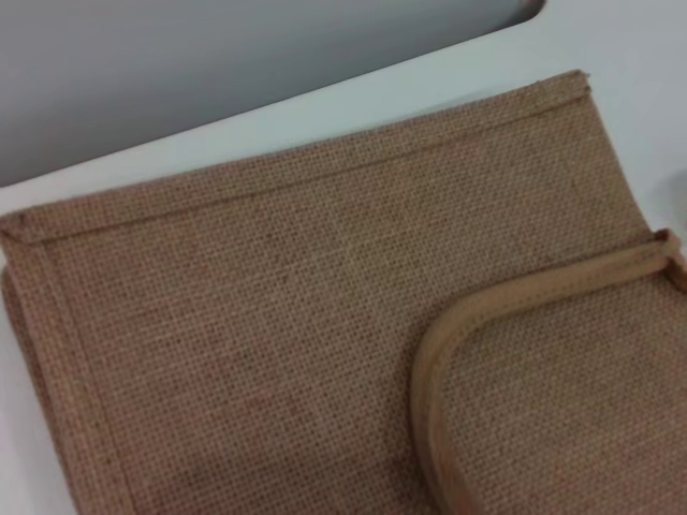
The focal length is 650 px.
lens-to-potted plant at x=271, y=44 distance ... no potted plant in view
